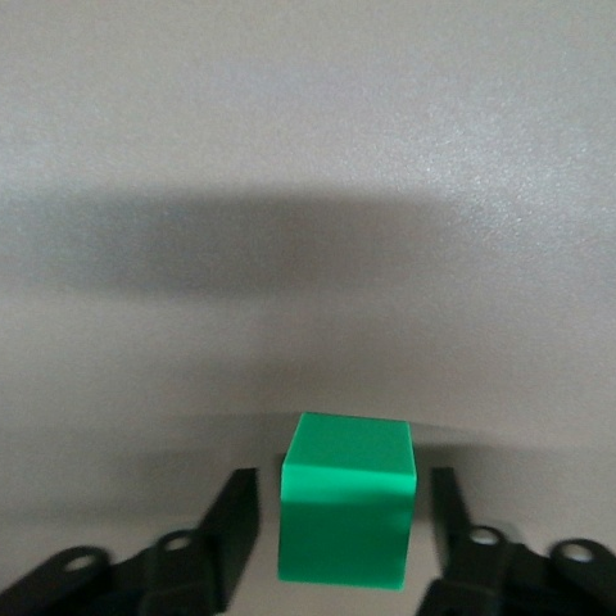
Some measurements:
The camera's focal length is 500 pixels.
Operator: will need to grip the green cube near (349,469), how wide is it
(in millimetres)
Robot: 34mm
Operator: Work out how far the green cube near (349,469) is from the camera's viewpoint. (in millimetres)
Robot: 128mm
